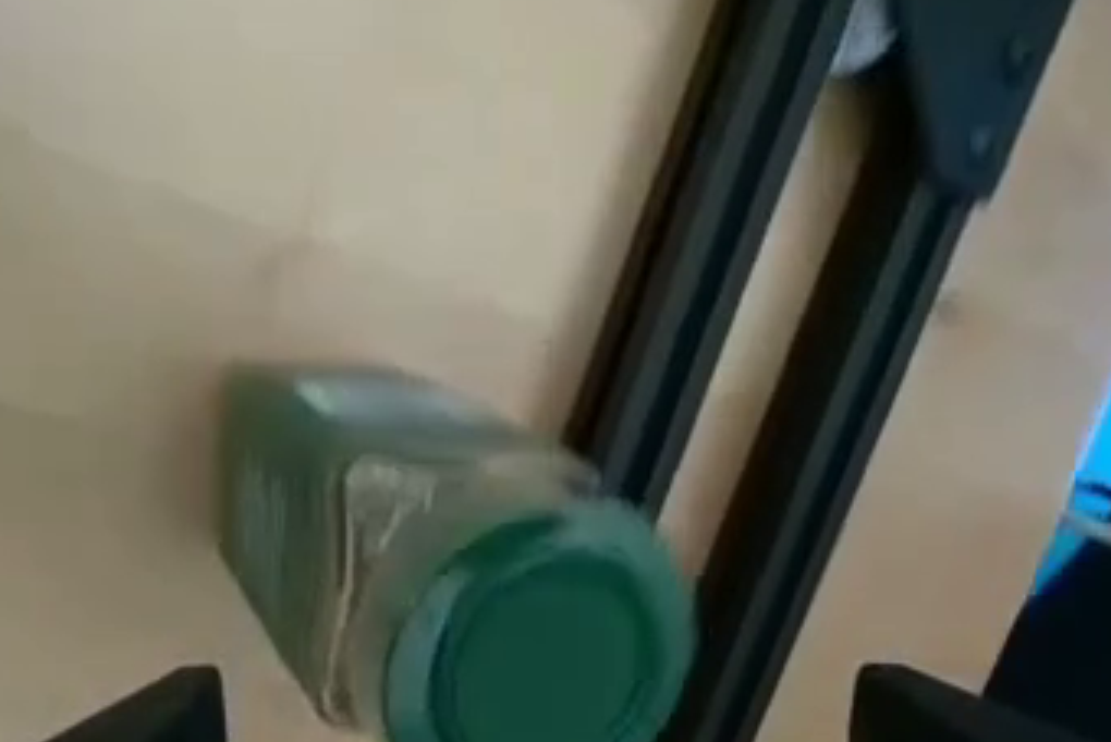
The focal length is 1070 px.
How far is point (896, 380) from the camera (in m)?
0.267
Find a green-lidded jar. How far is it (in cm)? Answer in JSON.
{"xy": [465, 590], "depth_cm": 13.3}
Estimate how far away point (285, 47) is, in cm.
20.5
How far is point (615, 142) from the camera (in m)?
0.238
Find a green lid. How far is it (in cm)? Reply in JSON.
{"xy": [547, 632], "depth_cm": 13.8}
